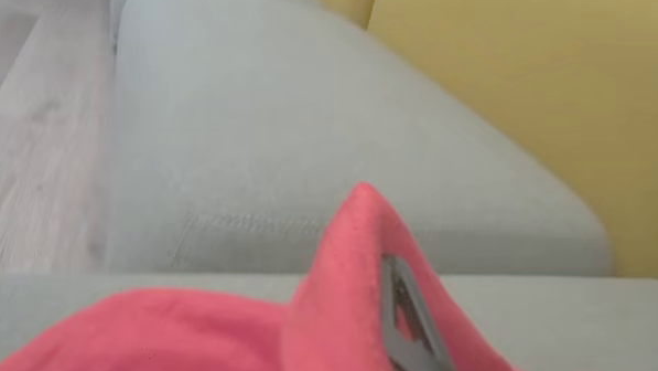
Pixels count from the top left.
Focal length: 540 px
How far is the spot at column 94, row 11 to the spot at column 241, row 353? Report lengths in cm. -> 229.4cm
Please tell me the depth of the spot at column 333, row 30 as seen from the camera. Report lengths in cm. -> 112.0cm
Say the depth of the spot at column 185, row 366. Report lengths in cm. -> 21.0cm
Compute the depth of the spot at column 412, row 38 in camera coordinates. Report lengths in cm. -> 129.4cm
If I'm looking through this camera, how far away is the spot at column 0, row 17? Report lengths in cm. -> 184.4cm
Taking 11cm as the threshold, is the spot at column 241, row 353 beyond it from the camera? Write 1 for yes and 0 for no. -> 1
